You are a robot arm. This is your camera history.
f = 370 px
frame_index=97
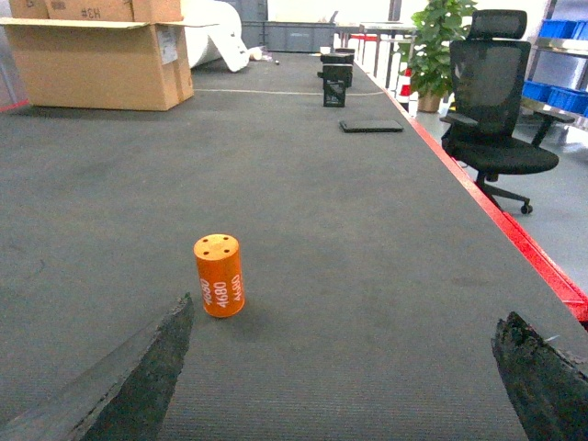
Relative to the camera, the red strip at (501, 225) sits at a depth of 0.587 m.
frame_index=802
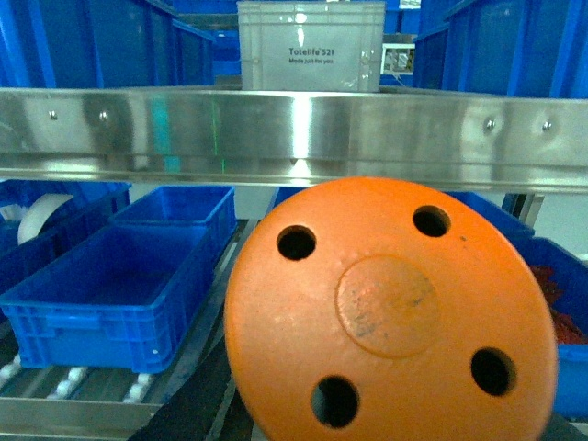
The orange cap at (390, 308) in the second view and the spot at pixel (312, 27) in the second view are 1.015 m apart.
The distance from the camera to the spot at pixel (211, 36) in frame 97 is 1.751 m.
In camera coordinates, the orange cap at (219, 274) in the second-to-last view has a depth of 0.363 m.
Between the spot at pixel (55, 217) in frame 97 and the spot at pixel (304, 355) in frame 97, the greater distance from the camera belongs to the spot at pixel (55, 217) in frame 97.
